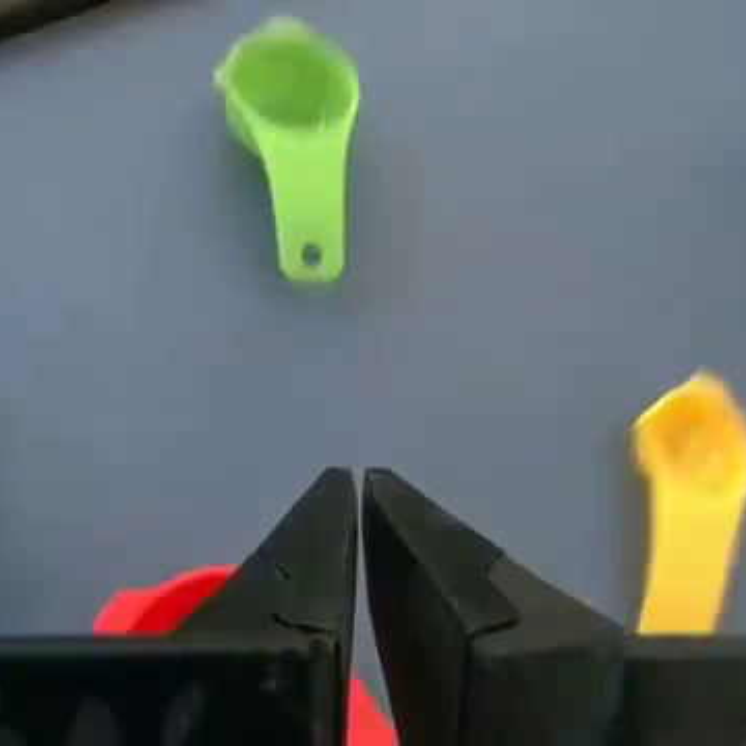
Would turning the camera left swing it toward or away from the red cup seen at [156, 614]?
toward
Which way should the red cup seen at [156, 614] slide to reach the farther side edge of the photo, right or left?
right
